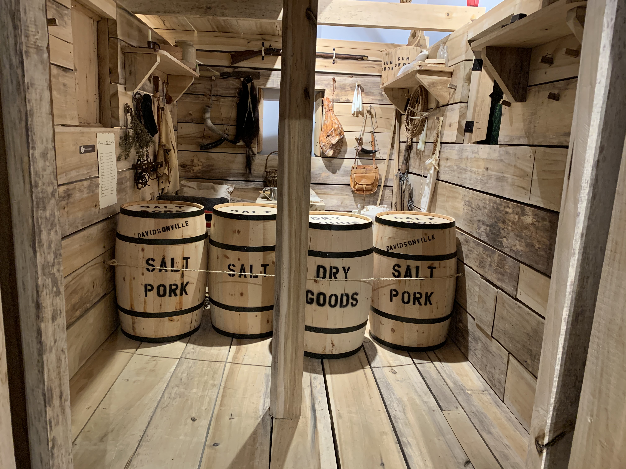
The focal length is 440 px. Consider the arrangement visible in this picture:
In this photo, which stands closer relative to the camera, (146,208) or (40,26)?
(40,26)

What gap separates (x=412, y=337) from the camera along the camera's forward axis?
2.66 metres

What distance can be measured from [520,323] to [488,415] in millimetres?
464

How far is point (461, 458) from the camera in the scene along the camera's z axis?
1.80 meters

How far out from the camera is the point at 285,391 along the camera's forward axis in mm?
2014

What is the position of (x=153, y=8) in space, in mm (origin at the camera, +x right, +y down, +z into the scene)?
(-1034, -1466, 2855)

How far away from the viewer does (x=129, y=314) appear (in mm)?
2607

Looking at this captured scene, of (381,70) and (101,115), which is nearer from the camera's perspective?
(101,115)

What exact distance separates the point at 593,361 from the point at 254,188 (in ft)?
13.2

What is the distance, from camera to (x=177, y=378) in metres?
2.30

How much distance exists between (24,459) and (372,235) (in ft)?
6.68

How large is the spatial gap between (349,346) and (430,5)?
2485 mm

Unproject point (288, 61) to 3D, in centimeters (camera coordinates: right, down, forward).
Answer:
(-10, -70, 178)

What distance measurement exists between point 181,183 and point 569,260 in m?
3.95

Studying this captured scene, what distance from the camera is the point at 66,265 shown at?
7.12 feet

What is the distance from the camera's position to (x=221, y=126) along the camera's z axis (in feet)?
14.7

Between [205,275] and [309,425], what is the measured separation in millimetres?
1211

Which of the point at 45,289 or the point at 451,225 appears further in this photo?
the point at 451,225

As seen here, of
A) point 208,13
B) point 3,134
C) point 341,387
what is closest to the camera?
point 3,134

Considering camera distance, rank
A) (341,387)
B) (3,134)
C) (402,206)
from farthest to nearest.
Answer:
(402,206)
(341,387)
(3,134)

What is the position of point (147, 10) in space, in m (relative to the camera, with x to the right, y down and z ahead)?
(-1.07, -1.45, 2.84)

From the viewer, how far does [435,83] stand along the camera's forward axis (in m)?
3.02

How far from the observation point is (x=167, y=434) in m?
1.86
